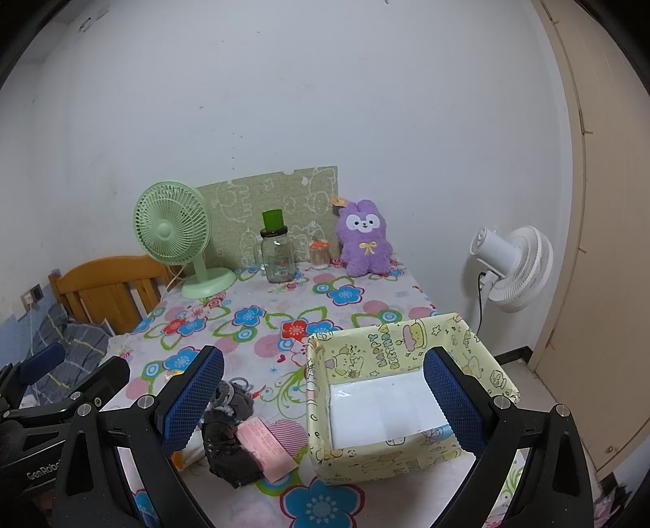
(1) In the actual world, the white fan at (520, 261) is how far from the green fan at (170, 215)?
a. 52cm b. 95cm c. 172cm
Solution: b
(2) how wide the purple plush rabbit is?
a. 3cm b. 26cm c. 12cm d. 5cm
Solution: c
